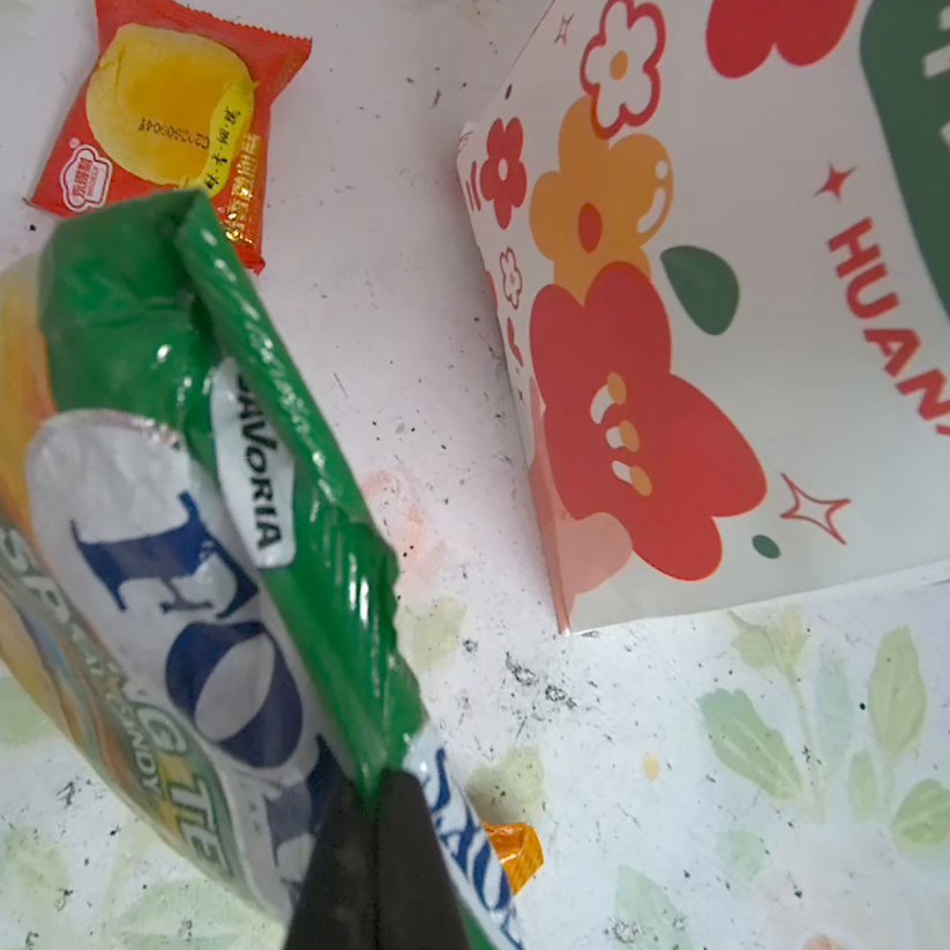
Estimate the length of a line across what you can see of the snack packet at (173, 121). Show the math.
Physical size ≈ 6.9 cm
Endpoints: (78, 93), (266, 148)
Size in the image = √((266 − 78)² + (148 − 93)²) = 196 px
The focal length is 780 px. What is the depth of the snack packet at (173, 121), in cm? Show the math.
Distance = focal length × physical size ÷ size in the image = 780 × 6.9 ÷ 196 = 27.5 cm
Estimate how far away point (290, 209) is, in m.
0.315
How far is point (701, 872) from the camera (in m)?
0.285
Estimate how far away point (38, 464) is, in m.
0.095
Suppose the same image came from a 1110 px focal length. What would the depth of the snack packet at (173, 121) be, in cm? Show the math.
Distance = focal length × physical size ÷ size in the image = 1110 × 6.9 ÷ 196 = 39.1 cm
